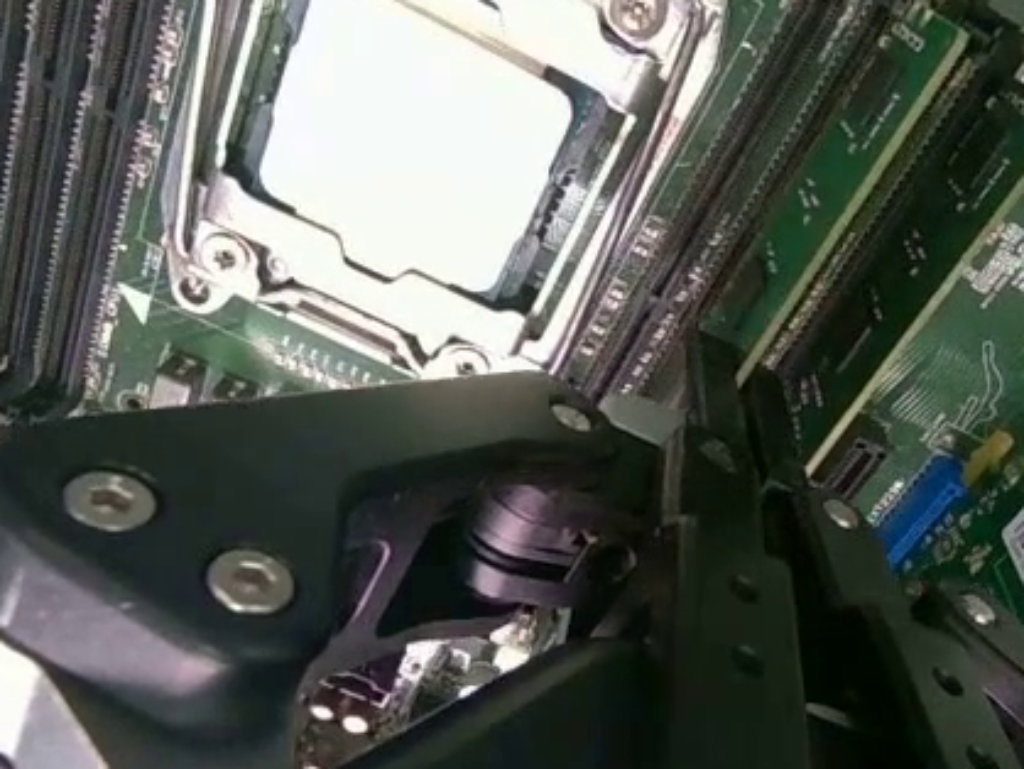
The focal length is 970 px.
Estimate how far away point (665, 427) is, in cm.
13.4
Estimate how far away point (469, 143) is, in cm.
15.6
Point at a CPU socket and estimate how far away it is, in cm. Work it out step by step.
Position in the image: (459, 82)
Opposite edges: (194, 73), (669, 158)
Size in the image = √((669 − 194)² + (158 − 73)²) = 483 px
Real size ≈ 7.8 cm
Depth = focal length × real size ÷ size in the image = 970 × 7.8 ÷ 483 = 15.7 cm
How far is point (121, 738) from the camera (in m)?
0.065
